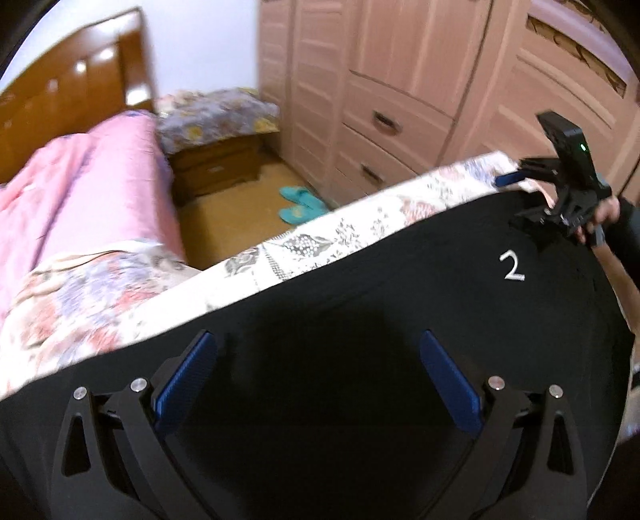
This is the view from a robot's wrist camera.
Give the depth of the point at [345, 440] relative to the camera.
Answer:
0.12 meters.
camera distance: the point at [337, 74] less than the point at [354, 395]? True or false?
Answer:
False.
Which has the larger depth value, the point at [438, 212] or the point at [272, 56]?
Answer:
The point at [272, 56].
